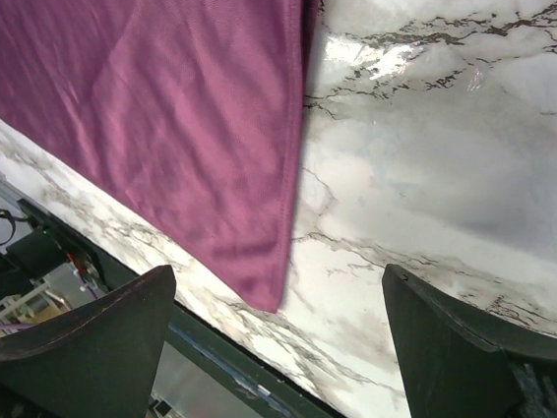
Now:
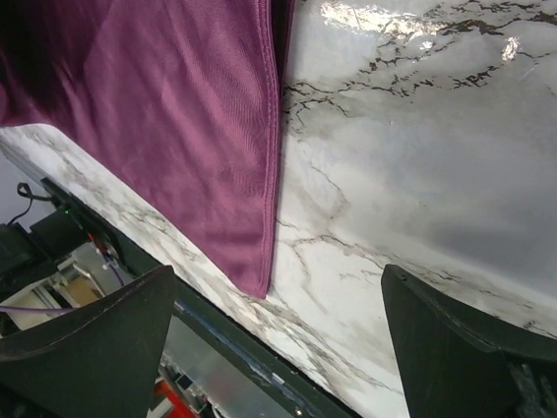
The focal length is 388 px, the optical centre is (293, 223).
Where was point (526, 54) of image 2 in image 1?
[483, 60]
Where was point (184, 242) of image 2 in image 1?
[172, 254]
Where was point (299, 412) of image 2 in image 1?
out of view
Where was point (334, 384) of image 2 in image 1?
[321, 387]
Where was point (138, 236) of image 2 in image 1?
[121, 252]
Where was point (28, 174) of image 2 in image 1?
[4, 197]
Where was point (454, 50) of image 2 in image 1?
[425, 58]
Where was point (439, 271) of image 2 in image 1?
[419, 258]
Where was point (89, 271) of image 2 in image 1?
[62, 297]
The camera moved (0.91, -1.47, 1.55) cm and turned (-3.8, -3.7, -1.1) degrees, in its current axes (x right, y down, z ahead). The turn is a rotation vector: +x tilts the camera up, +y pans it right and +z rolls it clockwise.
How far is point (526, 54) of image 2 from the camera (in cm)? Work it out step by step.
Match in image 1: (483, 60)
Lens distortion: small
With the camera's turn undone = (483, 60) rotated by (3.8, 3.7, 1.1) degrees = (525, 26)
Parallax in y = 26 − 54 = -28 px
Pixels from centre = 26 − 223 = -197 px
Depth = (focal length × move down − pixels from centre × move ahead) ÷ parallax = (388 × (-1.47) − (-197) × 1.55) ÷ (-28) = (-570.36 − (-305.35)) ÷ (-28) = -265.01 ÷ (-28) = 9.5 cm
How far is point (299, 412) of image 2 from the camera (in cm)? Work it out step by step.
Match in image 1: out of view, so can't triangulate
Depth by eye ≈ 42.0 cm
